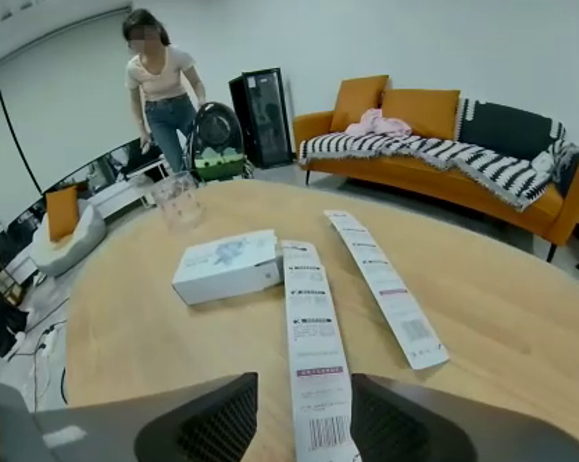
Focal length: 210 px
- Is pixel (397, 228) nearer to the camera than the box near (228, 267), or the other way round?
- Of the box near (228, 267) and pixel (397, 228), nearest the camera position is the box near (228, 267).
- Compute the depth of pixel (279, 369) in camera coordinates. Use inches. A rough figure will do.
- In this image, the depth of pixel (279, 369) is roughly 5 inches.
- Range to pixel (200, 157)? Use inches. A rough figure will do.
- From the viewpoint of this photo, pixel (200, 157) is 48 inches away.
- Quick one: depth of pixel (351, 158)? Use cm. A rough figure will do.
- Pixel (351, 158) appears at a camera distance of 122 centimeters.
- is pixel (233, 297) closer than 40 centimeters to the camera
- yes
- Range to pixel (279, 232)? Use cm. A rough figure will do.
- Seen from the camera, pixel (279, 232) lies at a depth of 31 centimeters.
